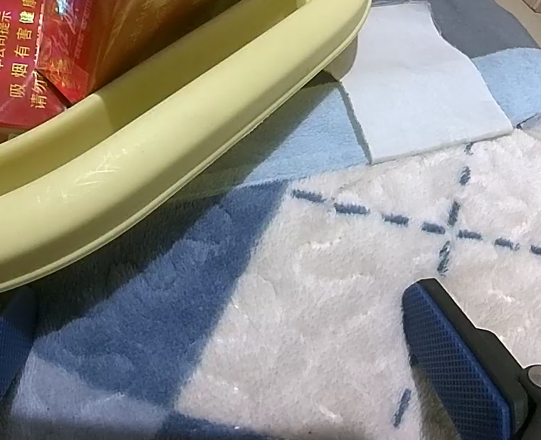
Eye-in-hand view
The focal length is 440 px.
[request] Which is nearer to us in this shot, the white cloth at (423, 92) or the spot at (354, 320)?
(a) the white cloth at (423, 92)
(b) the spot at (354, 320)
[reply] b
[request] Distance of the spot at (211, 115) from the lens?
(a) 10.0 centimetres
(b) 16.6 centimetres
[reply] a
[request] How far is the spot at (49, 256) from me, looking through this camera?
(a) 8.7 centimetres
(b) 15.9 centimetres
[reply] a
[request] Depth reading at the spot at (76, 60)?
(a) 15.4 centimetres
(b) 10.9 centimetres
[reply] b
